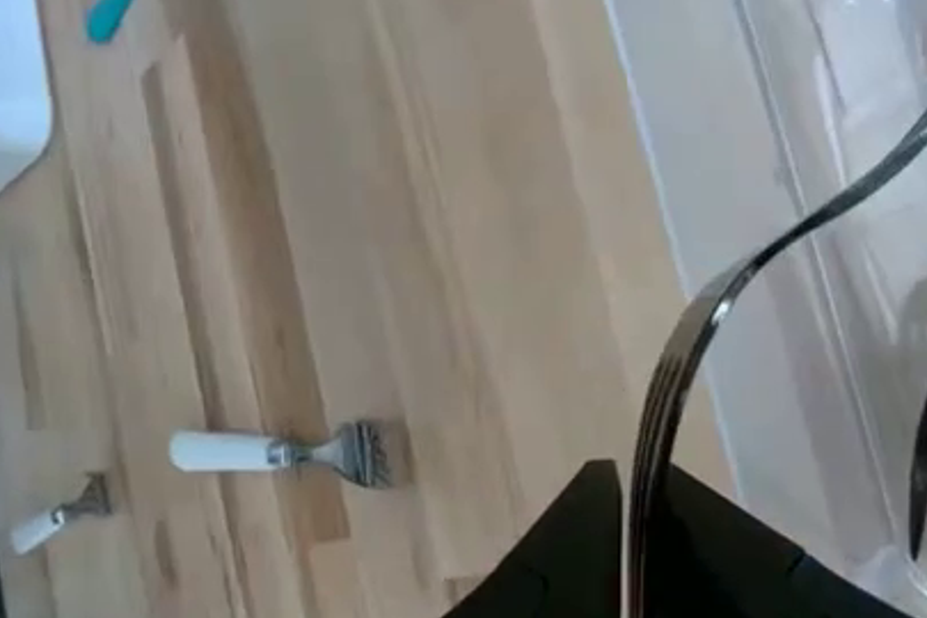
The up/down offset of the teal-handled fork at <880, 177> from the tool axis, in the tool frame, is 4 centimetres up.
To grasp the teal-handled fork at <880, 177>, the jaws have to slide right.
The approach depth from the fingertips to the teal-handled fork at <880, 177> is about 7 centimetres.
